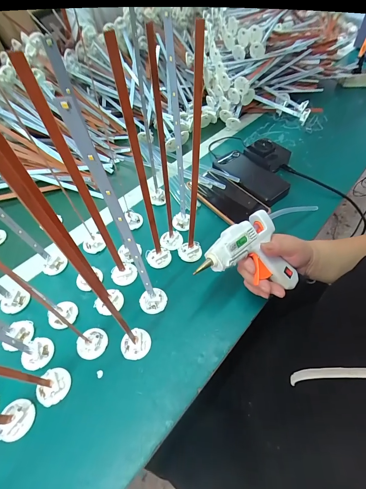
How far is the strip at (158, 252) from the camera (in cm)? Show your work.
Edges: (104, 32), (162, 268)
Actual size ≈ 28.6 cm
Size in pixels = √((162 − 104)² + (268 − 32)²) = 243 px
Focal length ≈ 250 px
Depth = focal length × actual size / size in pixels = 250 × 28.6 / 243 = 29.4 cm
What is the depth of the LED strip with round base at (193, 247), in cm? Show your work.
Edges: (195, 22), (190, 262)
Actual size ≈ 28.9 cm
Size in pixels = √((195 − 190)² + (262 − 22)²) = 240 px
Depth = focal length × actual size / size in pixels = 250 × 28.9 / 240 = 30.1 cm
